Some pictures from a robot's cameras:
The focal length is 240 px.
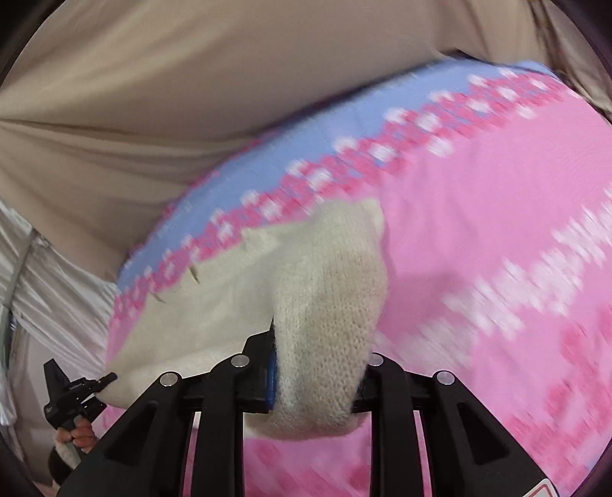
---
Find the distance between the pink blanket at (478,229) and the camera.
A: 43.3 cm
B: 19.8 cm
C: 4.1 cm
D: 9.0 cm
B: 19.8 cm
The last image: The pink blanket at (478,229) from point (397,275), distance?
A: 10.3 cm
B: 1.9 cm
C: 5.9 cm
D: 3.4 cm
A: 10.3 cm
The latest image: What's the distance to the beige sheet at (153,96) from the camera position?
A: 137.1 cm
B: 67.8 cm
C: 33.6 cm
C: 33.6 cm
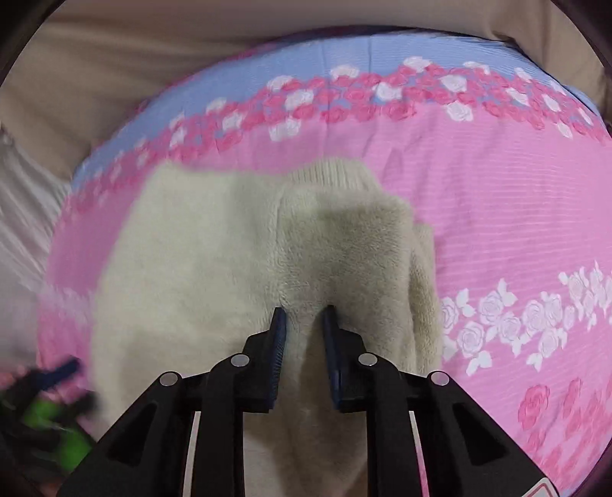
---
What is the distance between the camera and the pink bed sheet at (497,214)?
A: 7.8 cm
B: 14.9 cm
B: 14.9 cm
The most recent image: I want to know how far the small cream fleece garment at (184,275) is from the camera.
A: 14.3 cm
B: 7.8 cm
A: 14.3 cm
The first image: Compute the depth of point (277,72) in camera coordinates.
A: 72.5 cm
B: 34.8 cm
B: 34.8 cm
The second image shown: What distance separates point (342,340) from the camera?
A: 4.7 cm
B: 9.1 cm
B: 9.1 cm
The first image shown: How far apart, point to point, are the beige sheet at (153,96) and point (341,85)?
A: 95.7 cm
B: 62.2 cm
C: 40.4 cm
C: 40.4 cm
